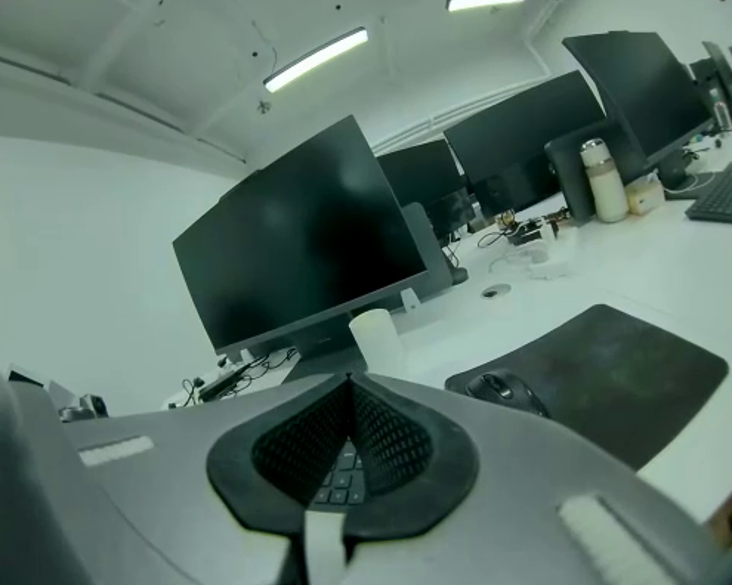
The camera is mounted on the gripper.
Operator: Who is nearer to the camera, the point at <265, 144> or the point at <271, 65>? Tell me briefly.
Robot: The point at <271, 65>.
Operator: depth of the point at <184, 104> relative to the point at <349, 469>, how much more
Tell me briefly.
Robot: The gap is 150 centimeters.
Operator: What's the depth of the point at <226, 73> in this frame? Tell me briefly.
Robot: Its depth is about 161 centimeters.
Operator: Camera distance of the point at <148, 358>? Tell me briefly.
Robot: Estimated at 122 centimeters.
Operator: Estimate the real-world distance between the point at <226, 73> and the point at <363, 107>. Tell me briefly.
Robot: Estimated: 198 centimeters.
